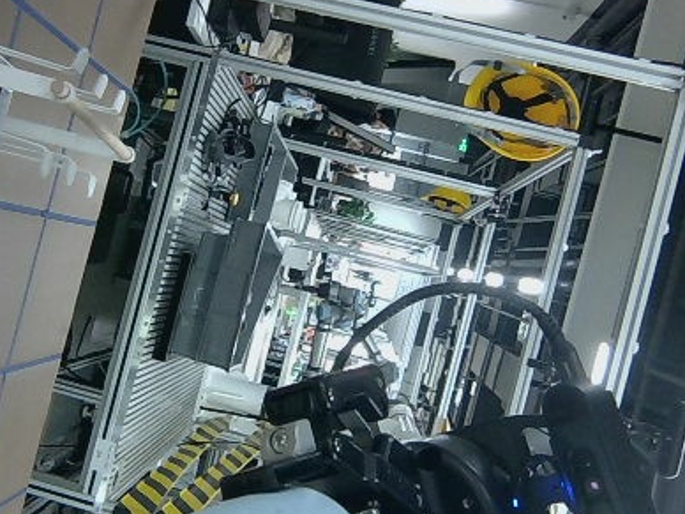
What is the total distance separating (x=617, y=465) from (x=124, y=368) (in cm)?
177.8

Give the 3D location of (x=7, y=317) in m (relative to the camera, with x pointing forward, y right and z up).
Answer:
(1.135, -0.478, -0.086)

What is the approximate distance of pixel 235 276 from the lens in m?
2.20

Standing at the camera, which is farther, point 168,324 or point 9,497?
point 168,324

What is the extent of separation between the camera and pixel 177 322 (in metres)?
2.18

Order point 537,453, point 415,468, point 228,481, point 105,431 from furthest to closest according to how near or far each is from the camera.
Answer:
point 105,431, point 537,453, point 415,468, point 228,481

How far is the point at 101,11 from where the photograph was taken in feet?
3.93

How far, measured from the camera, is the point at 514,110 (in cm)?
210.8

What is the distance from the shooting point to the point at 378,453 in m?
0.32

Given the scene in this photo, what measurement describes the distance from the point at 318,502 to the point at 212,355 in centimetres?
195.7

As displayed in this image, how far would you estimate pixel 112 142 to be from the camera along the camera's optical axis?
2.842 feet

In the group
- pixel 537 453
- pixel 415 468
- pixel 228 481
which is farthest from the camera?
pixel 537 453

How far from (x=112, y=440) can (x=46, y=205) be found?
0.99 m

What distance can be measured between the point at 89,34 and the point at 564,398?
1.00 meters

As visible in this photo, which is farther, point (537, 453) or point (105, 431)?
point (105, 431)

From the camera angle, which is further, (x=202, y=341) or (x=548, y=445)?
(x=202, y=341)

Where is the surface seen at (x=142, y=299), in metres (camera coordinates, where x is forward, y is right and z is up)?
(1.993, -0.496, -0.105)

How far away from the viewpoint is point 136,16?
1351 millimetres

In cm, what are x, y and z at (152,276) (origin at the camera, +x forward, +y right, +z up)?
(200.7, -47.2, -4.8)

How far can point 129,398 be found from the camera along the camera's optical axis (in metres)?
2.05

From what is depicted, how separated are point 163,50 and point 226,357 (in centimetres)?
81.8

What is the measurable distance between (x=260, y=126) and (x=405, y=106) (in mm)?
657

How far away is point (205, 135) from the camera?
210.8cm
